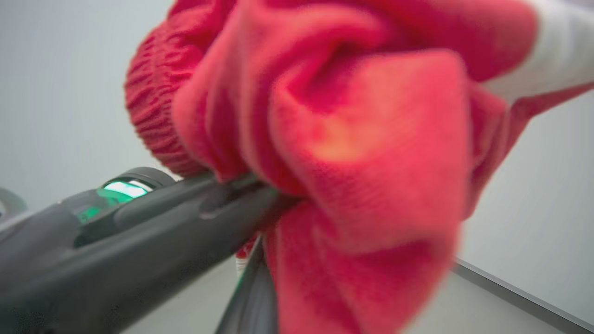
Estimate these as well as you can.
**Question:** How far is the spot at pixel (526, 295) to the spot at pixel (98, 92)? I need it in cm. Roughly is fine. Format: JSON
**Answer:** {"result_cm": 118}

**Question:** How far is the spot at pixel (543, 272) to the spot at pixel (532, 220)? I need it in cm. Roughly is fine. Format: JSON
**Answer:** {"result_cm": 14}

**Question:** How far is the spot at pixel (483, 279) to the spot at pixel (462, 268)? I need it in cm. Roughly is fine. Format: JSON
**Answer:** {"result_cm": 6}

**Question:** What depth does the camera see the spot at pixel (526, 295) at? I need it in cm. Roughly is fine. Format: JSON
**Answer:** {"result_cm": 57}

**Question:** Say the depth of the spot at pixel (462, 268). I need it in cm. Roughly is fine. Format: JSON
**Answer:** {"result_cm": 69}

**Question:** Depth comparison between the spot at pixel (543, 272) and the spot at pixel (483, 279): which is farther? Format: JSON
**Answer:** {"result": "spot at pixel (483, 279)"}

**Question:** Report the depth value at the spot at pixel (98, 92). I need it in cm. Roughly is fine. Format: JSON
**Answer:** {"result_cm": 49}

